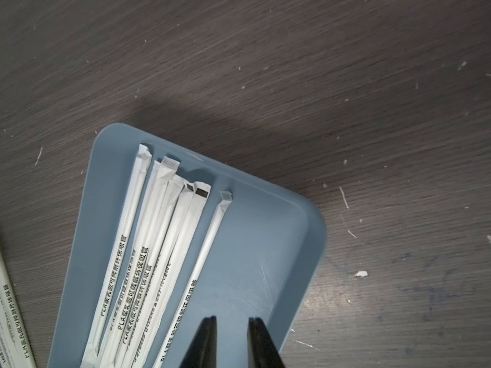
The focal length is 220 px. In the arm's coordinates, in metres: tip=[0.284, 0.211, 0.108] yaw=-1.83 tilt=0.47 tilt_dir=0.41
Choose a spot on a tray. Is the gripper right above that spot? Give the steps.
Tray: at (268, 247)
Where the gripper would land: (274, 255)
Offset right in the picture ~ -0.005 m
Offset up in the picture ~ 0.006 m
Picture right, in the arm's axes = (cos(yaw), sin(yaw)) = (cos(-1.83), sin(-1.83)) = (-0.256, -0.967)
Picture up, in the arm's axes = (-sin(yaw), cos(yaw)) = (0.967, -0.256)
Move = offset right * picture right + offset up * picture up = -0.005 * (-0.256, -0.967) + 0.006 * (0.967, -0.256) = (0.007, 0.003) m
Target = tip + move = (0.284, 0.211) + (0.007, 0.003) = (0.291, 0.214) m
Distance to move = sqrt(0.007**2 + 0.003**2) = 0.008 m
Lined up (within 0.02 m)? 0.008 < 0.02, so yes
